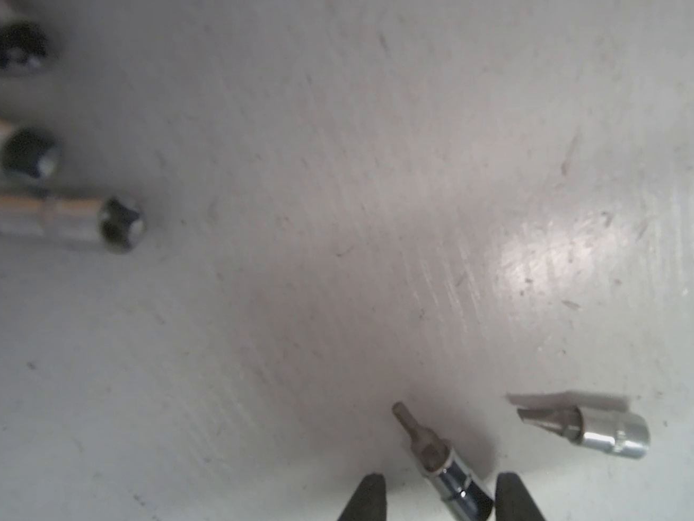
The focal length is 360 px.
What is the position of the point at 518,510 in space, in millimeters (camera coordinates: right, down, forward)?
(36, 50, 69)

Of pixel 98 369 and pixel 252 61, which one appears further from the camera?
pixel 98 369

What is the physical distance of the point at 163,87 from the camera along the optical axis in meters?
0.07

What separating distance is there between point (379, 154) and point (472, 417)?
63mm

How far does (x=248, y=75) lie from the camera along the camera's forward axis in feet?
0.22

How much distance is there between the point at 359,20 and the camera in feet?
0.21

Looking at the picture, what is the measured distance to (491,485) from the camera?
0.09m

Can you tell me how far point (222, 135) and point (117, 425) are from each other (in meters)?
0.07

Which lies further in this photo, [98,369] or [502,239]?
[98,369]

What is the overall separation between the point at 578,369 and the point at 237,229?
83 millimetres

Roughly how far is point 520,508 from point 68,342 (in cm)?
10.4

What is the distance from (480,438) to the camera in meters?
0.09

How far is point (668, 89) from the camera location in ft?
0.19

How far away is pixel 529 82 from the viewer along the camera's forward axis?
0.203 feet

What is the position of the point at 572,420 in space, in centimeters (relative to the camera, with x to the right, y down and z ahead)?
(5.6, 3.7, 7.9)

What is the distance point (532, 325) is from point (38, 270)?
10.5 centimetres

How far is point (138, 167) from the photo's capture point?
7.4 cm

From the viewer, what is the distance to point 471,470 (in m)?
0.09

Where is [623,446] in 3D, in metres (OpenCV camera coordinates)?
(0.069, 0.044, 0.077)

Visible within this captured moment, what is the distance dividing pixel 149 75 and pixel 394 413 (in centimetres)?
8.1
